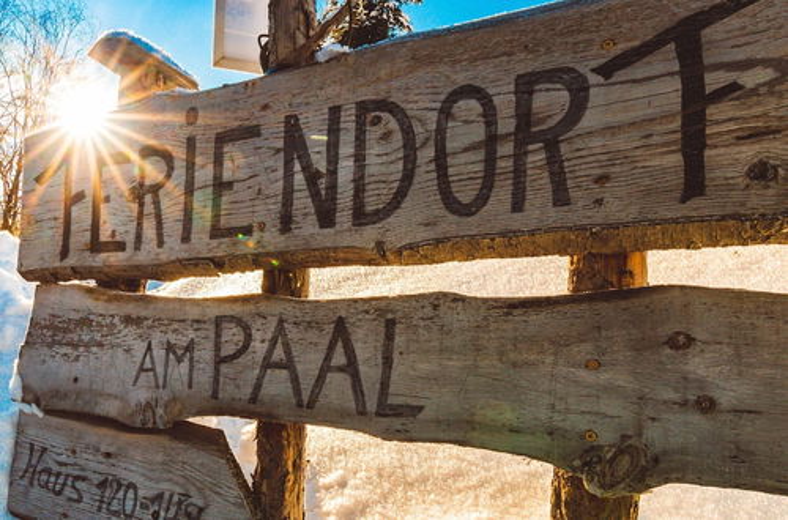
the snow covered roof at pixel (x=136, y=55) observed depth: 167.6 cm
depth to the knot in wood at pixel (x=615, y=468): 107.8 cm
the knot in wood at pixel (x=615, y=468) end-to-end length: 9.0 cm
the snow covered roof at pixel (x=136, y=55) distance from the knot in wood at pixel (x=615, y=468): 119.4 cm
